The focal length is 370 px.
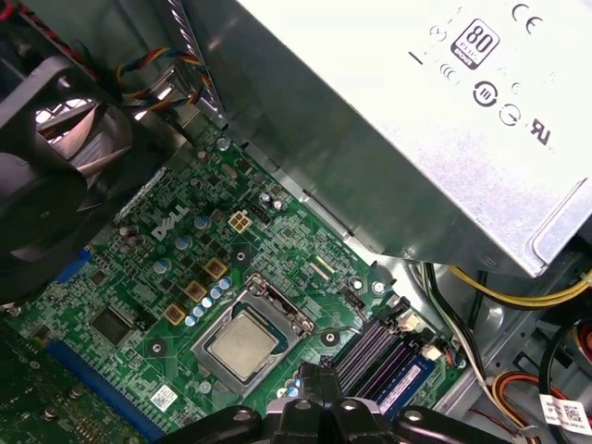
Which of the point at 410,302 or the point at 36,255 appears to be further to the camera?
the point at 410,302

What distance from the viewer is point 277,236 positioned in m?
0.229

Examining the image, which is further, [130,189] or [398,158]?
[130,189]

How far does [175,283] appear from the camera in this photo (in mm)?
224

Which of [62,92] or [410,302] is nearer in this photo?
[62,92]

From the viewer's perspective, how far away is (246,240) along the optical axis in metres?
0.228

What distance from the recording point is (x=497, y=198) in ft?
0.300

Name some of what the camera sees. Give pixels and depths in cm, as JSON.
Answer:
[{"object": "socket", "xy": [269, 292], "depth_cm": 22.5}, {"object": "board", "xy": [121, 278], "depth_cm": 22.2}]

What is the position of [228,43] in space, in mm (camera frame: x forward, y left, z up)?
(120, 22, 60)

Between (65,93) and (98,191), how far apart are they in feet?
0.258

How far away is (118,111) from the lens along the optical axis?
0.129 metres

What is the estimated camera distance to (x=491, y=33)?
0.093 meters

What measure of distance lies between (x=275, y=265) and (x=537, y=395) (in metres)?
0.161

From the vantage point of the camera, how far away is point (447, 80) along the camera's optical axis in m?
0.091

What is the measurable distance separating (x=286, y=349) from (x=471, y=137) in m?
0.170

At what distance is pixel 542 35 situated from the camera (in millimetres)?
93

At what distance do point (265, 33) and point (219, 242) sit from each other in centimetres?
15.2

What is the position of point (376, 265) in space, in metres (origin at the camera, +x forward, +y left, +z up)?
(0.243, -0.053, -0.025)
